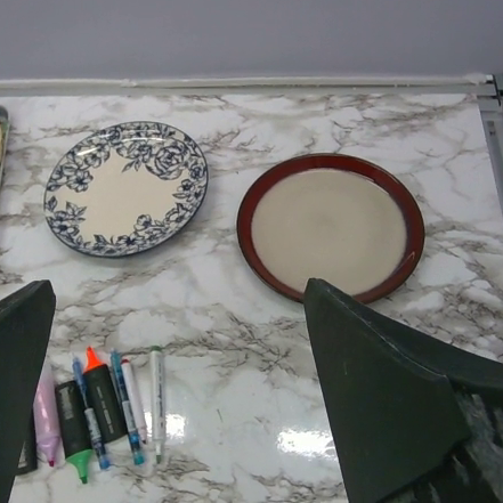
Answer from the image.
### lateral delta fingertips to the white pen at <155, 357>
3.5cm to the left

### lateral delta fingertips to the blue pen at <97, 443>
8.9cm to the left

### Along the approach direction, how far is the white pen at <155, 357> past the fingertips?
about 11.9cm

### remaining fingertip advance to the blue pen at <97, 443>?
about 4.2cm

